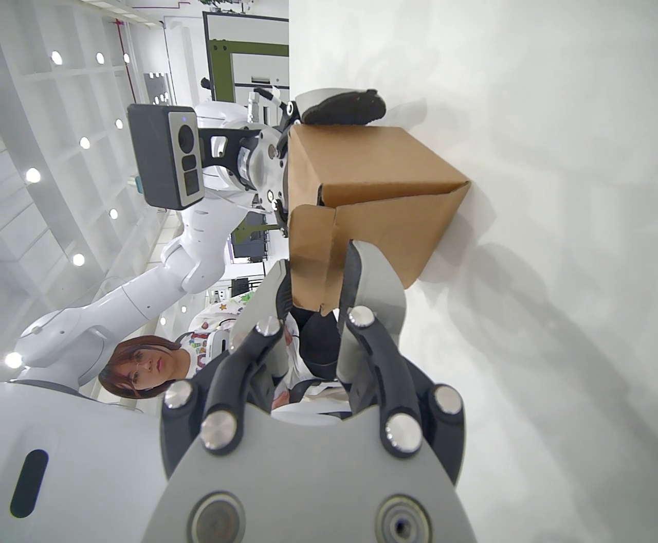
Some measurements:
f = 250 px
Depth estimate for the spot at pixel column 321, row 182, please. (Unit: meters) 0.104 meters
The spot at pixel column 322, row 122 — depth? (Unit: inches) 5.9 inches
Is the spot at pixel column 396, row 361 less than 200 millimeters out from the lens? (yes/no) Yes
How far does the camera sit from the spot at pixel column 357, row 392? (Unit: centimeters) 8.1 centimeters
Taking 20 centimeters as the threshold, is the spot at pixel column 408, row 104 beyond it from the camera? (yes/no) No
